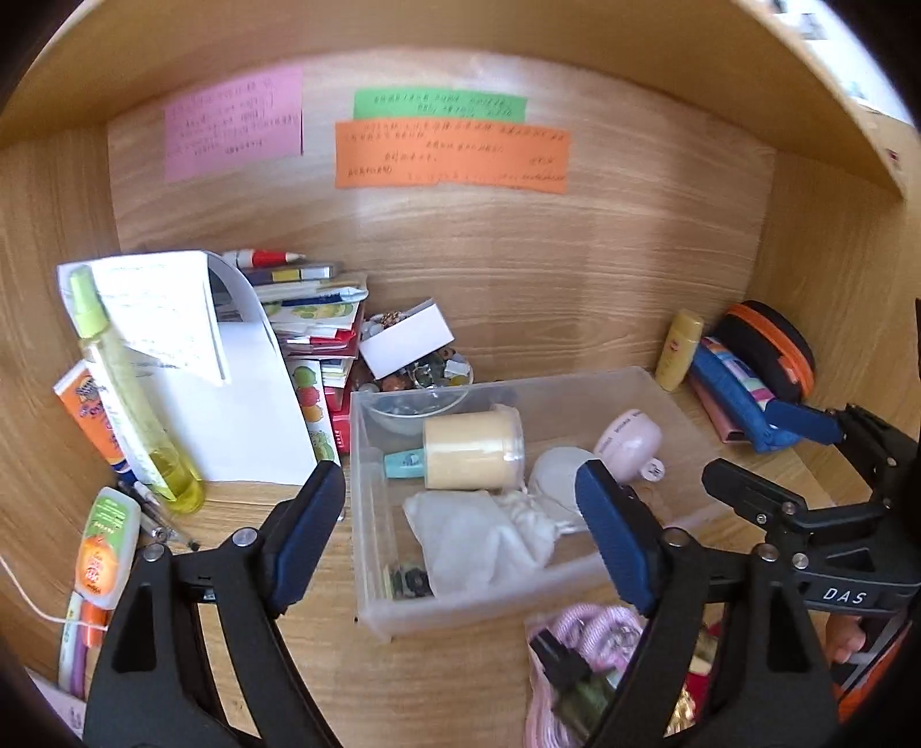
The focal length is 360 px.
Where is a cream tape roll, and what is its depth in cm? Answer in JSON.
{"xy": [472, 449], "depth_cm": 23.1}
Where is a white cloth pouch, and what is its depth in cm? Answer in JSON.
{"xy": [483, 535], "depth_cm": 18.3}
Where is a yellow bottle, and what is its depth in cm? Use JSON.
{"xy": [679, 357], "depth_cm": 36.5}
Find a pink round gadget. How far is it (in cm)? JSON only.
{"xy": [627, 443], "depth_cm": 25.1}
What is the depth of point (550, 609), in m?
0.195
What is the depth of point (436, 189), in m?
0.278
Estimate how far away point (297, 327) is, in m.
0.207
